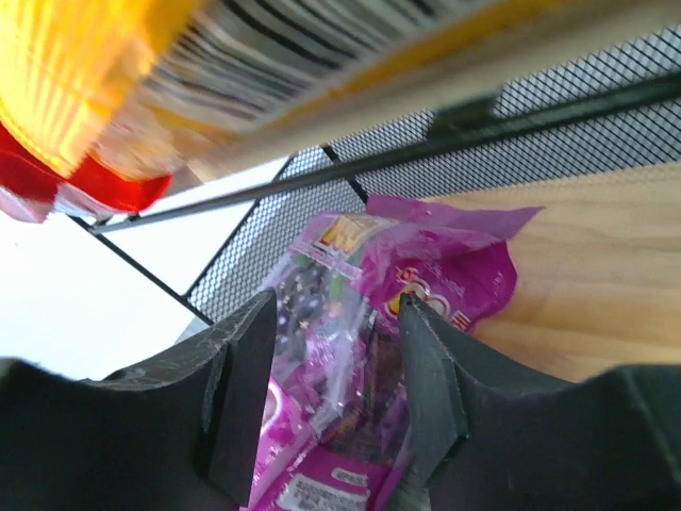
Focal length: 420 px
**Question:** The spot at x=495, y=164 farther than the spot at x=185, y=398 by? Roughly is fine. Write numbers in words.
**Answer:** Two hundred thirty-five millimetres

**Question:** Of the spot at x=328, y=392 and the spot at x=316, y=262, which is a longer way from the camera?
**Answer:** The spot at x=316, y=262

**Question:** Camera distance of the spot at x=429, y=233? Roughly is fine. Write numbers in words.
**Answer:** One hundred seventy-one millimetres

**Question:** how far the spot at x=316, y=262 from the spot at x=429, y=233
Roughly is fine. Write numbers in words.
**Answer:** Sixty-three millimetres

